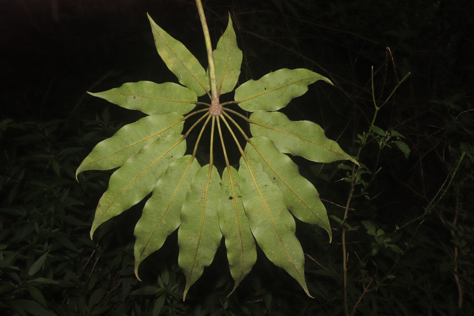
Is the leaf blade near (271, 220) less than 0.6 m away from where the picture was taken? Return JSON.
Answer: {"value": true}
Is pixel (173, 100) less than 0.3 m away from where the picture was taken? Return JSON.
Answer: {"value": false}
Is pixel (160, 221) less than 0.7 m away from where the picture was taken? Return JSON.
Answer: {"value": true}
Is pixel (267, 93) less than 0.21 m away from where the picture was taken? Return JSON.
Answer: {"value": false}
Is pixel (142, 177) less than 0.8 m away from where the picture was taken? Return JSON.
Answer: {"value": true}
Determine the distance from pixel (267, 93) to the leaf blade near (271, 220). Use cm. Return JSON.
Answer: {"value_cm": 15.6}
